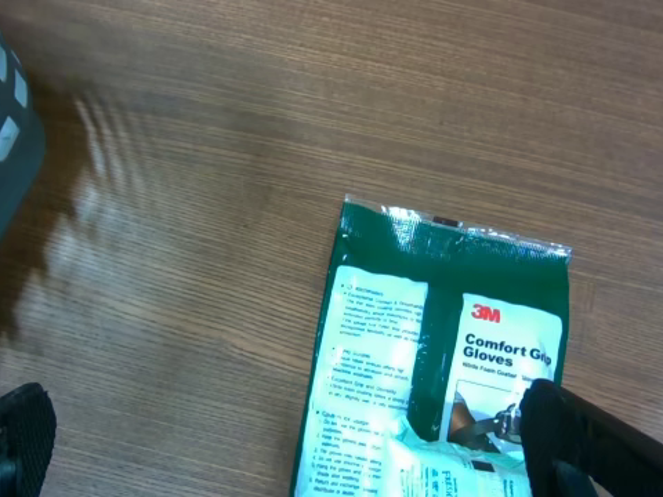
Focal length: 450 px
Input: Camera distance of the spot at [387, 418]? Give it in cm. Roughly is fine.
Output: 23 cm
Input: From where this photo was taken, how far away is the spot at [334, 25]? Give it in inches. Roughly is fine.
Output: 12 in
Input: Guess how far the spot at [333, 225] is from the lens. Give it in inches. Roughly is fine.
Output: 11 in
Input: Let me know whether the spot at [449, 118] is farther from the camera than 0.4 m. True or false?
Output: false
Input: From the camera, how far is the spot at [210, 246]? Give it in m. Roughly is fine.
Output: 0.26 m
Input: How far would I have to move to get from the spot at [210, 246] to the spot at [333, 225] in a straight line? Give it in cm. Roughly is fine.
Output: 7 cm
